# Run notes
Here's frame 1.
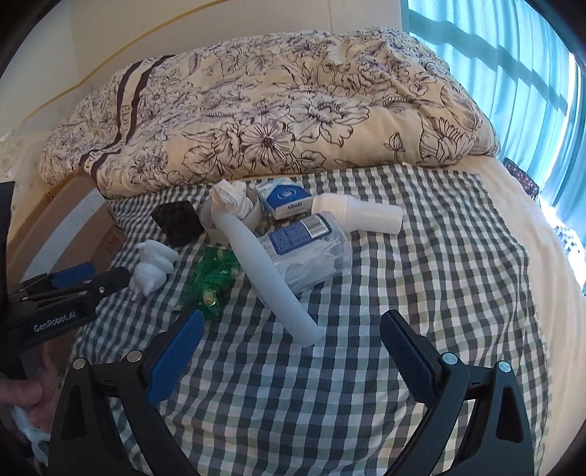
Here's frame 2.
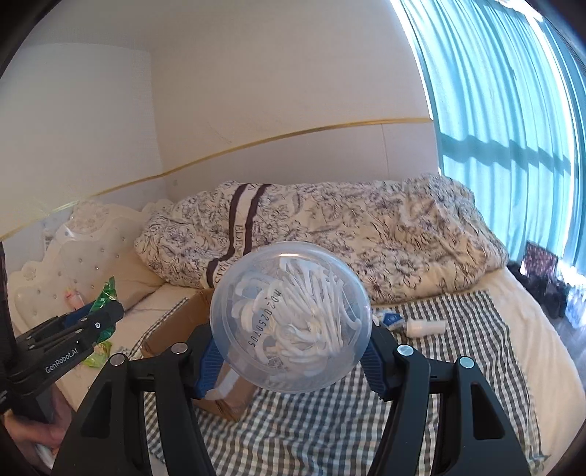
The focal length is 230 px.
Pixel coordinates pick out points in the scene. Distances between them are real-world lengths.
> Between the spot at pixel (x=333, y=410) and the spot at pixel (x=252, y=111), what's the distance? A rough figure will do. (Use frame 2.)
1582mm
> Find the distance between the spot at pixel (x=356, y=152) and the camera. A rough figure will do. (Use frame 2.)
1218mm
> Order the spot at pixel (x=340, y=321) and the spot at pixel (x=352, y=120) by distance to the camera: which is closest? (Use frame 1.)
the spot at pixel (x=340, y=321)
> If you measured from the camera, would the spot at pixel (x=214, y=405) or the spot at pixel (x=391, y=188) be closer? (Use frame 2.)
the spot at pixel (x=214, y=405)
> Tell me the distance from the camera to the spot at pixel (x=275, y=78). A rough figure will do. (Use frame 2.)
1173mm
